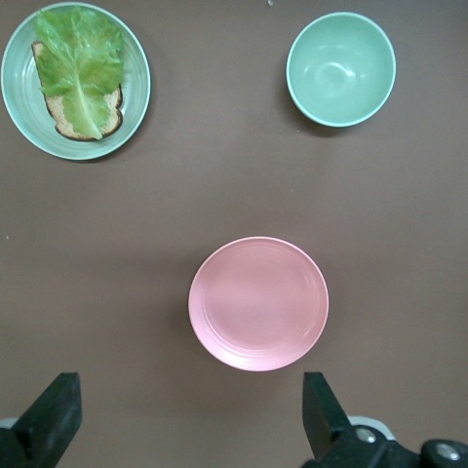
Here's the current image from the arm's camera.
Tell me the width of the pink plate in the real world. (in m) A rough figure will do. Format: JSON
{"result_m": 0.20}
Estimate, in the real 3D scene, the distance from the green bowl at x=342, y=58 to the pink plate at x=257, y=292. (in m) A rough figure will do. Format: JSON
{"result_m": 0.34}
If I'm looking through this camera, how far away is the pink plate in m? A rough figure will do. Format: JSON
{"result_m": 0.56}
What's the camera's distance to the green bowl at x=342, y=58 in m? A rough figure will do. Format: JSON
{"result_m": 0.50}
